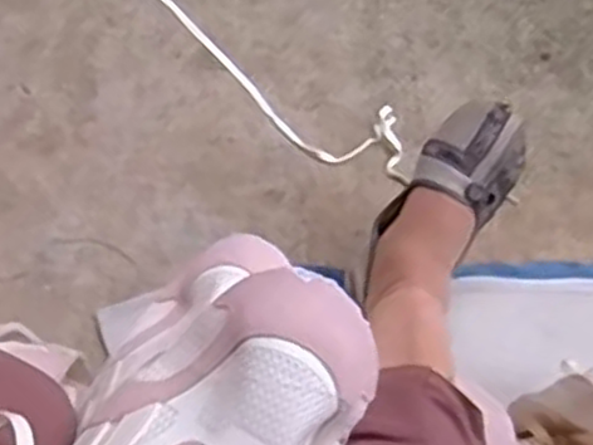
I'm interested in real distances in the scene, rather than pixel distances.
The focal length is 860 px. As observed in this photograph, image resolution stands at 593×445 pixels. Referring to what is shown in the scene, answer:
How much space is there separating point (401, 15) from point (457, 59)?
0.084 meters

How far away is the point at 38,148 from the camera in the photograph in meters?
0.889

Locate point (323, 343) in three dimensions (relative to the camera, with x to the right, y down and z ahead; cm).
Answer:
(1.1, 5.4, 39.5)

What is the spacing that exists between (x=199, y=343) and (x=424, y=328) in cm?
30.6

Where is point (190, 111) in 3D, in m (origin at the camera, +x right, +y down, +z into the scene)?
(-0.117, -0.123, 0.937)

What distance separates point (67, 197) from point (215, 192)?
15.4 centimetres

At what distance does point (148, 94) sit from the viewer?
93.8cm

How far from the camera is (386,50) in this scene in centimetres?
100.4

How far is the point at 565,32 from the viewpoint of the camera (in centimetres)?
105.7

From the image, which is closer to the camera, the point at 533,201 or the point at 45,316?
the point at 45,316

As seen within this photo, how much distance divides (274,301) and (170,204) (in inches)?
19.56

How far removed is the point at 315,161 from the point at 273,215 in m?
0.083

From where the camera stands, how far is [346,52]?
99.4cm

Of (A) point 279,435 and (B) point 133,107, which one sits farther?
(B) point 133,107

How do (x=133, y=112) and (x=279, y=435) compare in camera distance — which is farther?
(x=133, y=112)

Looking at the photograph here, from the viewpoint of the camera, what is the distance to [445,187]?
77.1cm

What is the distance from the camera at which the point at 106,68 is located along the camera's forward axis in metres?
0.948

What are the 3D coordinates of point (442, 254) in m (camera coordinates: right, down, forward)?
(0.124, 0.027, 0.770)

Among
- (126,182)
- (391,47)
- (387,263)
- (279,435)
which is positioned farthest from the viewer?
(391,47)

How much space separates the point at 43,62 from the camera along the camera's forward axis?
0.936 metres

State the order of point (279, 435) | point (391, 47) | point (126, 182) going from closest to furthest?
point (279, 435) → point (126, 182) → point (391, 47)

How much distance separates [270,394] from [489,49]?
741 mm

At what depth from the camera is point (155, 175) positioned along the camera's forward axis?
0.891 m
